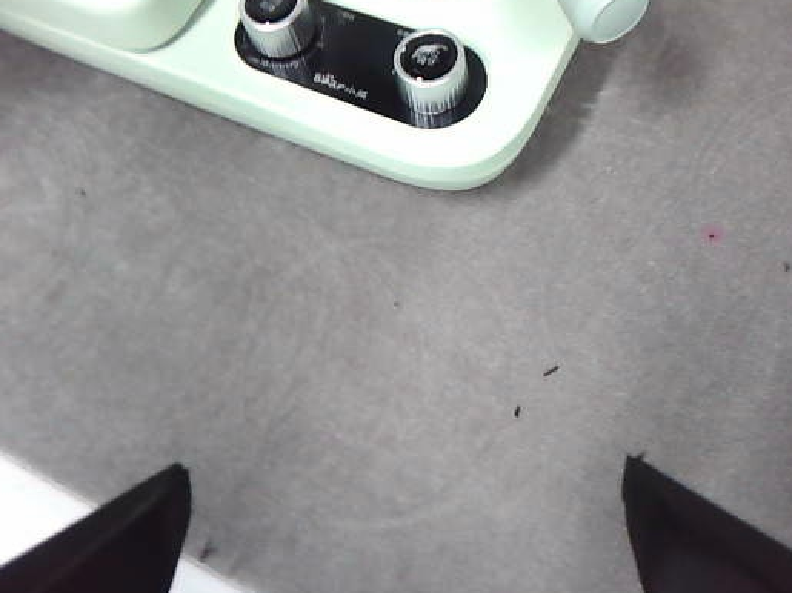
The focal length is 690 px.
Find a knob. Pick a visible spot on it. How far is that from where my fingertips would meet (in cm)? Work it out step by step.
Where the fingertips would meet: pixel (411, 485), depth ≈ 12.3 cm
Knob: pixel (276, 13), depth ≈ 33.7 cm
Forward = object depth - fingertip depth = 33.7 - 12.3 = 21.4 cm
Right of the fingertips ≈ -6.4 cm
Down from the fingertips ≈ -17.8 cm
Total distance = sqrt(forward^2 + right^2 + down^2) = sqrt(21.4^2 + (-6.4)^2 + (-17.8)^2) = 28.6 cm
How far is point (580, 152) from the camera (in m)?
0.374
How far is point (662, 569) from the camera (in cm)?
10.6
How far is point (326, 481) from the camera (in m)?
0.333
